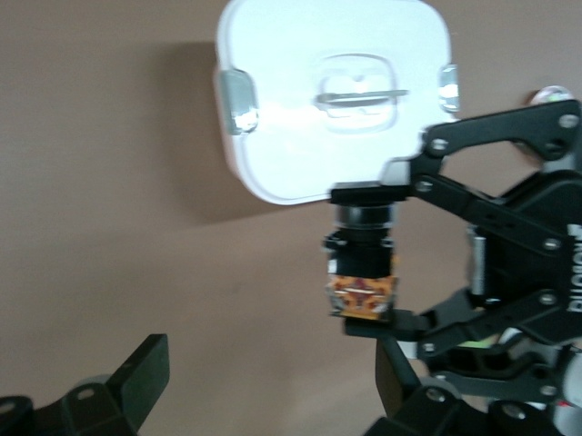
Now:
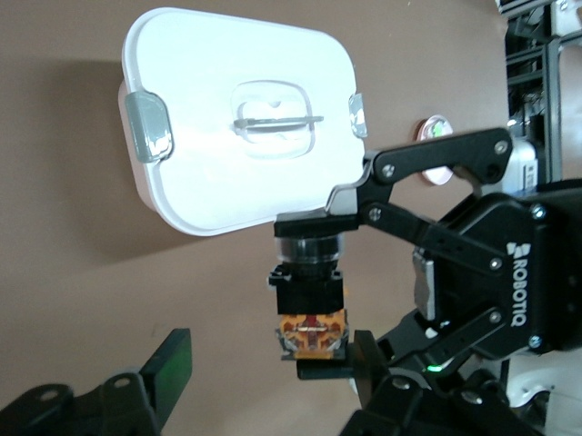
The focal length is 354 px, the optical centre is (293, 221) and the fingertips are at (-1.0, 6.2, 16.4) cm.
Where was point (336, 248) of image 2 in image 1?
[387, 217]
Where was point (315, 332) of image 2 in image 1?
[362, 294]
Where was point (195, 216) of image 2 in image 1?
[276, 186]
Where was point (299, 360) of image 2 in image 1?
[347, 317]
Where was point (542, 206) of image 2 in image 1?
out of view
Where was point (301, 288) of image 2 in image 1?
[351, 252]
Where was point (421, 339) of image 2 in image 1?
[465, 312]
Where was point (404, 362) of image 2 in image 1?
[445, 332]
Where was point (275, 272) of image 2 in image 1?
[330, 237]
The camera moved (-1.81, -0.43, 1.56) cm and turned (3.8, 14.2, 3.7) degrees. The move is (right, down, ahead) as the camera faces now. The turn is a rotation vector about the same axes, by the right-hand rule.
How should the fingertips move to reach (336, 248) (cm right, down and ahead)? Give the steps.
Same point in image 1: (387, 217)
Lens distortion: small
Without the rotation = (387, 217) rotated by (-3.8, -14.2, -3.7) degrees = (298, 237)
Parallax in x = 298 - 336 = -38 px
Pixels from centre = 298 - 293 = 5 px
Depth = (focal length * move right - pixels from centre * move ahead) / parallax = (354 * (-1.81) - 5 * 1.56) / (-38) = (-640.74 - 7.8) / (-38) = -648.54 / (-38) = 17.1 cm
Right of the camera = (x - centre x) * depth / focal length = (336 - 293) * 17.1 / 354 = 2.1 cm
Down from the camera = (y - centre y) * depth / focal length = (248 - 221) * 17.1 / 354 = 1.3 cm
From the fingertips = (right, down, depth) - fingertips = (2.1, 1.3, 17.1) - (-1.0, 6.2, 16.4) = (3.1, -4.9, 0.7) cm
Would the fingertips close on that exact spot? no
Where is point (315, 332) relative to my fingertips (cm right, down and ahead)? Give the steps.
Same point in image 1: (362, 294)
Lens distortion: small
Without the rotation = (362, 294) rotated by (-3.8, -14.2, -3.7) degrees = (279, 316)
Parallax in x = 279 - 315 = -36 px
Pixels from centre = 279 - 293 = -14 px
Depth = (focal length * move right - pixels from centre * move ahead) / parallax = (354 * (-1.81) - (-14) * 1.56) / (-36) = (-640.74 - (-21.84)) / (-36) = -618.9 / (-36) = 17.2 cm
Right of the camera = (x - centre x) * depth / focal length = (315 - 293) * 17.2 / 354 = 1.1 cm
Down from the camera = (y - centre y) * depth / focal length = (332 - 221) * 17.2 / 354 = 5.4 cm
From the fingertips = (right, down, depth) - fingertips = (1.1, 5.4, 17.2) - (-1.0, 6.2, 16.4) = (2.1, -0.8, 0.8) cm
Would the fingertips close on that exact spot? maybe
